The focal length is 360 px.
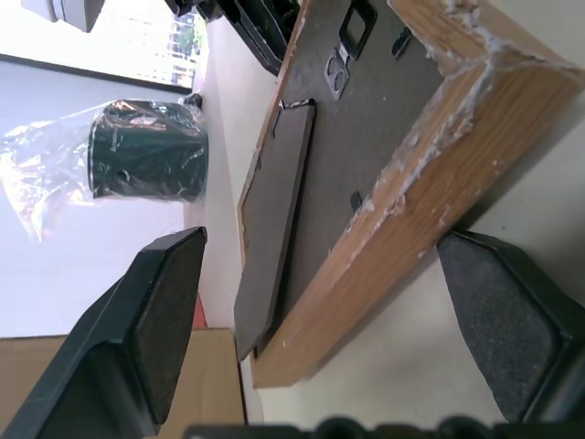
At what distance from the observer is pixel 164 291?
71mm

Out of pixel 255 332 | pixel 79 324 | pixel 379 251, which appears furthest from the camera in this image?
pixel 255 332

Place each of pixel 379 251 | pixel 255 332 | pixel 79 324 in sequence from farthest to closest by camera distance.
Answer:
pixel 255 332 > pixel 379 251 > pixel 79 324

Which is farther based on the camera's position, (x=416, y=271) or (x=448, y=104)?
(x=416, y=271)

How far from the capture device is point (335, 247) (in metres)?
0.095

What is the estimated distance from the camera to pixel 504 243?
7.7 centimetres

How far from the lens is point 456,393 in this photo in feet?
0.279

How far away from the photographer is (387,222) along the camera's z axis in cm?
7.8

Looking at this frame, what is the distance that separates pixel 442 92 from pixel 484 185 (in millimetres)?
22

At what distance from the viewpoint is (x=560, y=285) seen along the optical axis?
0.069m

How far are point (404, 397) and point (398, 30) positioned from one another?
3.75 inches

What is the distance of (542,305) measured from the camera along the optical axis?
0.203 ft

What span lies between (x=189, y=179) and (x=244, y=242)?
0.853ft

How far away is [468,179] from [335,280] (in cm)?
4.0

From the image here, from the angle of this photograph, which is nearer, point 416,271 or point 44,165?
point 416,271

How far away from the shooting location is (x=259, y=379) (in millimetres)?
143

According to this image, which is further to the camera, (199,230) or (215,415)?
(215,415)

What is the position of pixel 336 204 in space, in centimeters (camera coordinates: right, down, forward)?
(1.2, -0.4, 10.2)

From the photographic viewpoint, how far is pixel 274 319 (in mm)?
134

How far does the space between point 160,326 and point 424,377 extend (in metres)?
0.068

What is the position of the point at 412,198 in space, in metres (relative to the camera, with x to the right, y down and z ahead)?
(0.025, -0.004, 0.074)

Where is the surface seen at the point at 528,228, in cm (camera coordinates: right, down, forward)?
(4.9, 0.2, 7.5)

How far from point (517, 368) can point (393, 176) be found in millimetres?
43
